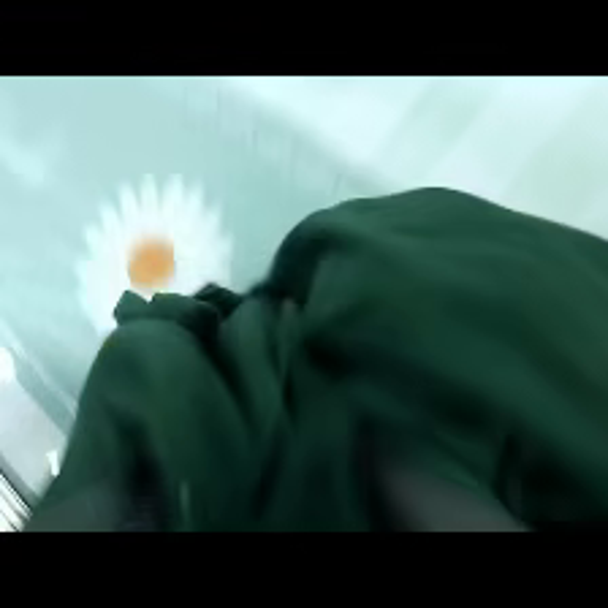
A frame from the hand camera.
[request] Determine whether the spot at pixel (283, 147) is positioned at a distance of less than 40 inches from the camera. Answer yes or no.
[reply] yes
[request] So how far away from us is the spot at pixel (69, 280) in this picture (inches)?
[reply] 17.2 inches
[request] Please compare the spot at pixel (451, 99) and the spot at pixel (77, 340) and say which is nearer to the camera.
[reply] the spot at pixel (451, 99)
[request] What distance separates the spot at pixel (411, 120) from the camera (inches)?
[reply] 14.0 inches
